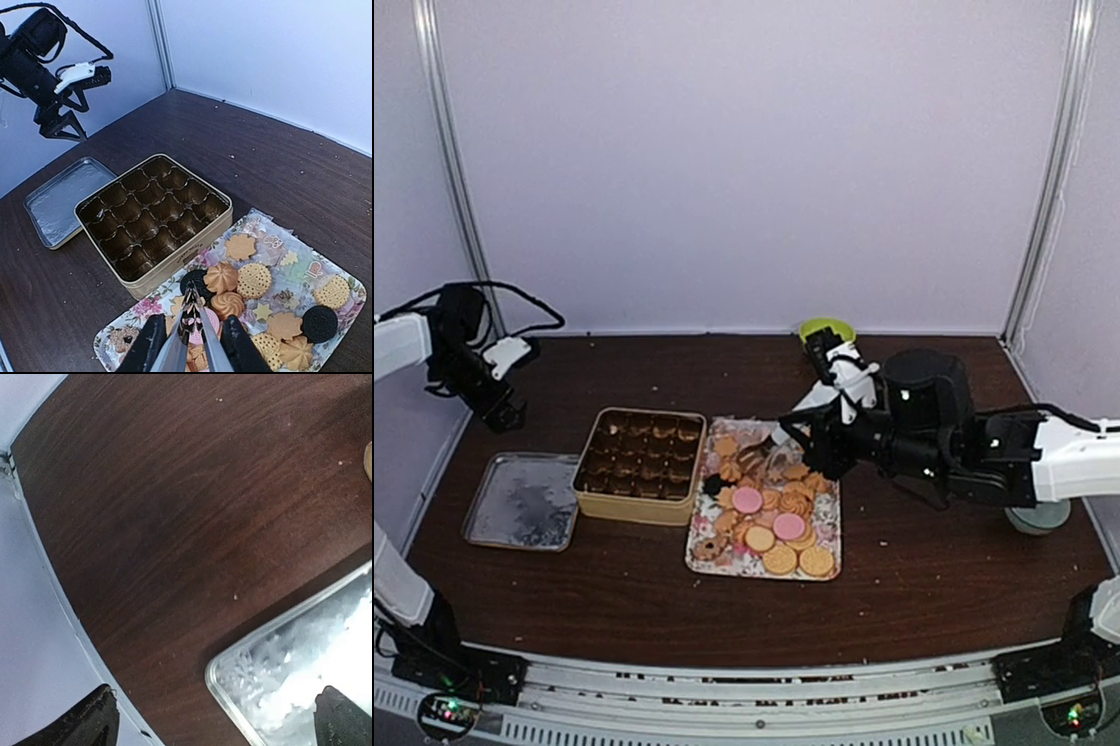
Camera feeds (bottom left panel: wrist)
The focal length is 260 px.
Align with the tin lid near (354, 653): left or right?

right

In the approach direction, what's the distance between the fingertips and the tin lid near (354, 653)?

The tin lid near (354, 653) is 2.8in ahead.

